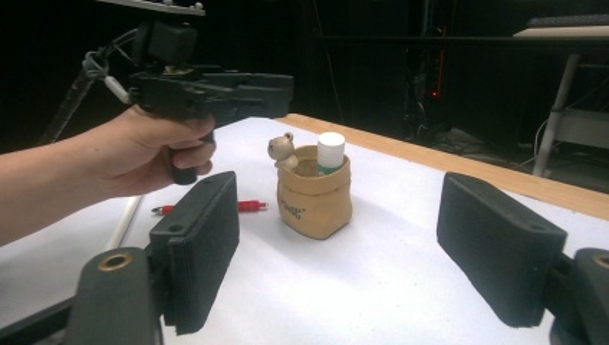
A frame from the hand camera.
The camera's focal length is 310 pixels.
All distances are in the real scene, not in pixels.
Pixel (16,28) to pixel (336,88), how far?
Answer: About 1.22 m.
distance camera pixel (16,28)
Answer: About 0.78 m.
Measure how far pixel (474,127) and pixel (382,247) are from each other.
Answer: About 1.82 m.
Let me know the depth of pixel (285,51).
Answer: About 1.51 m.
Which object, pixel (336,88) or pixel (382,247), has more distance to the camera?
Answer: Pixel (336,88).
